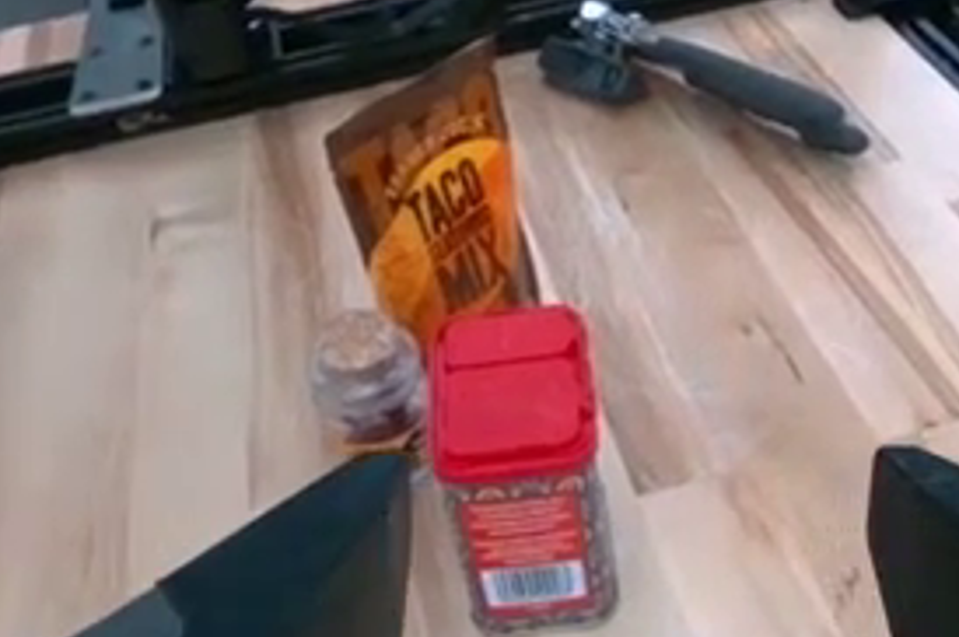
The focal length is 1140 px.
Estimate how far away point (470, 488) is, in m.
0.313
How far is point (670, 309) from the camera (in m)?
0.469
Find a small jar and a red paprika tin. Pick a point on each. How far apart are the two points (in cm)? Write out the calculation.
Small jar: pixel (372, 383), depth: about 38.0 cm
Red paprika tin: pixel (512, 358), depth: about 33.6 cm
Difference across the image: about 4.9 cm
Depth difference = 38.0 - 33.6 = 4.4 cm
Total distance = sqrt(difference across the image^2 + depth difference^2) = sqrt(4.9^2 + 4.4^2) = 6.6 cm
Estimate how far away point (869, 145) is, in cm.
52.4
